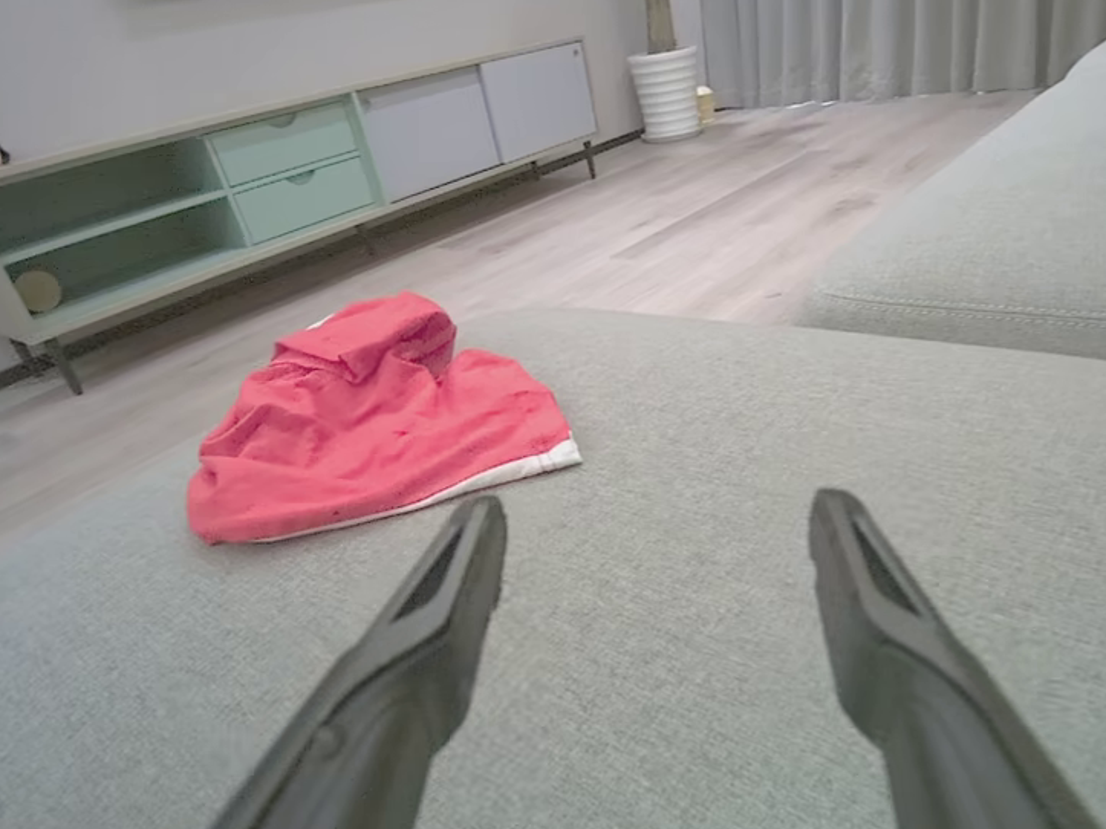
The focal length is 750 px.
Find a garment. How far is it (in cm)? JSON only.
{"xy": [383, 424], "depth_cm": 40.9}
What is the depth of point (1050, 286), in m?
0.527
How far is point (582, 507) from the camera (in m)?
0.315
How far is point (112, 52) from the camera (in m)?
1.944
